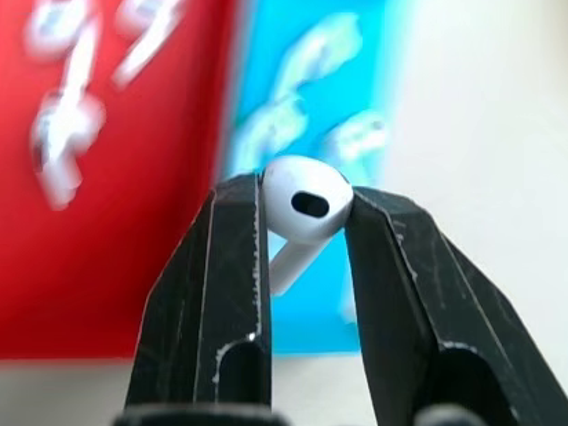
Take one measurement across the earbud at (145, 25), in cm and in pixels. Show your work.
Actual span ~ 1.9 cm
Endpoints: (119, 9), (166, 38)
Apparent span = sqrt((166 - 119)**2 + (38 - 9)**2) = 55 px
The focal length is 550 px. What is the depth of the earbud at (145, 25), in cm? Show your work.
Depth = focal length * actual span / apparent span = 550 * 1.9 / 55 = 19.0 cm
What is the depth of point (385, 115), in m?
0.225
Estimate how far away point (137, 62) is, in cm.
17.7
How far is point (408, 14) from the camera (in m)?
0.225
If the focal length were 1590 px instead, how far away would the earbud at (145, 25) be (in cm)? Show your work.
Depth = focal length * actual span / apparent span = 1590 * 1.9 / 55 = 54.9 cm
